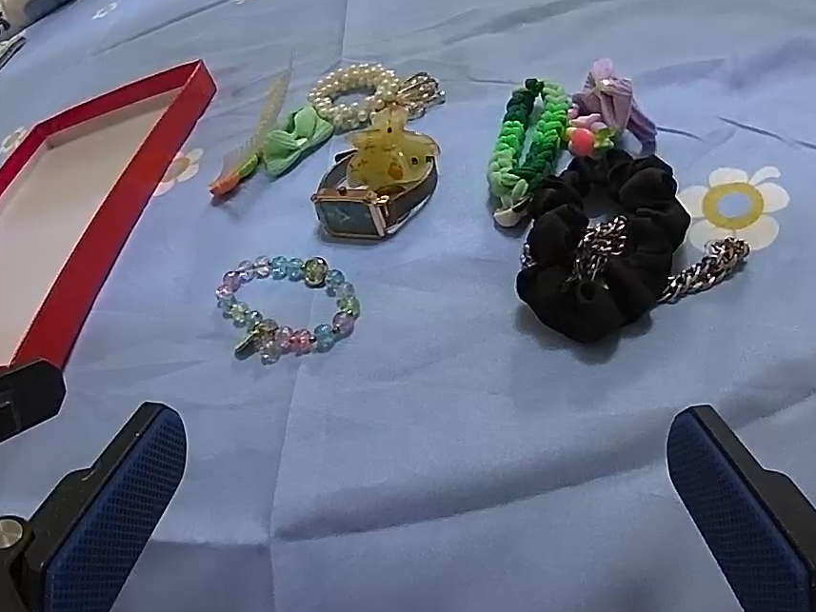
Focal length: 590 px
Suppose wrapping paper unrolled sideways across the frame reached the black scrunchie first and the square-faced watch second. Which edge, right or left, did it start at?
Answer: right
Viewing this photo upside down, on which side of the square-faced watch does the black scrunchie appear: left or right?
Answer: left
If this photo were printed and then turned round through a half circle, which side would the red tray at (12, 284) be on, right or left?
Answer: right
